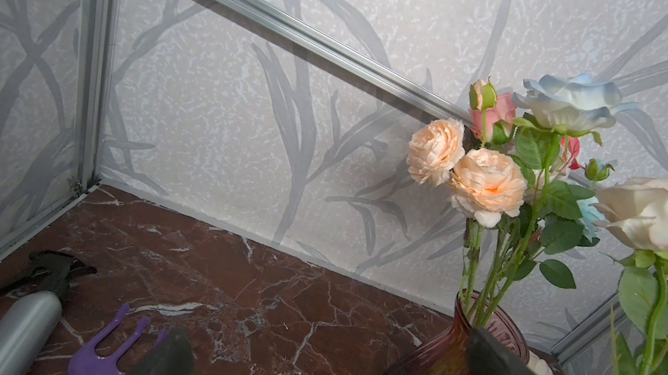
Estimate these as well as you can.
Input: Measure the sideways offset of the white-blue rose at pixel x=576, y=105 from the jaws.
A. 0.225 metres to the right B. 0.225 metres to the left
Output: A
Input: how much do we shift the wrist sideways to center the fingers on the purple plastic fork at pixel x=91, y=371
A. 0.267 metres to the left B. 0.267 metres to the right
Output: A
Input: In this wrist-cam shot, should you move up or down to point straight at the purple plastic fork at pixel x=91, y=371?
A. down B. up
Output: A
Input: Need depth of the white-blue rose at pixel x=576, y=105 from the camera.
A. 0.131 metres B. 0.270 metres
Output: B
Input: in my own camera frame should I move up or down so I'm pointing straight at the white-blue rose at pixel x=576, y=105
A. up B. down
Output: A
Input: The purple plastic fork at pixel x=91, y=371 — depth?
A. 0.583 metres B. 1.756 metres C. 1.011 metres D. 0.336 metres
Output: D
